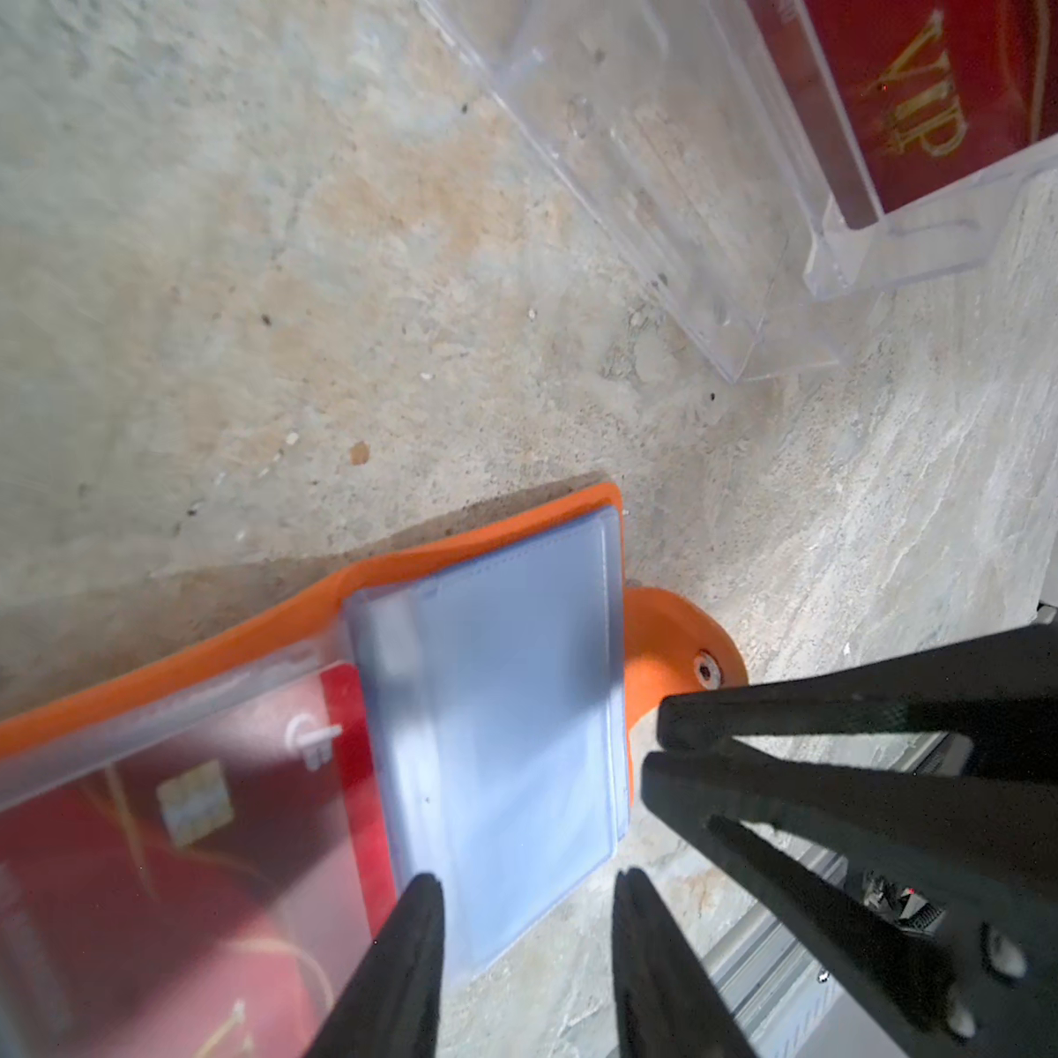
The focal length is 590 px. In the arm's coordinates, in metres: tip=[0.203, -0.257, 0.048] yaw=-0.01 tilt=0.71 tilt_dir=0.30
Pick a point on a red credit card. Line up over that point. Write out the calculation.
Red credit card: pixel (165, 905)
Going straight down, the gripper lands at: (407, 791)
Gap right in the picture ≈ -0.044 m
Gap up in the picture ≈ 0.004 m
Picture right, in the arm's axes = (cos(yaw), sin(yaw)) = (cos(-0.01), sin(-0.01)) = (1.000, -0.010)
Picture up, in the arm's axes = (-sin(yaw), cos(yaw)) = (0.010, 1.000)
Move = gap right × picture right + gap up × picture up = -0.044 × (1.000, -0.010) + 0.004 × (0.010, 1.000) = (-0.044, 0.004) m
Goal = tip + move = (0.203, -0.257) + (-0.044, 0.004) = (0.159, -0.253) m
Distance to move = √((-0.044)² + 0.004²) = 0.044 m
Already lined up (within 0.02 m)? 0.044 ≥ 0.02, so no
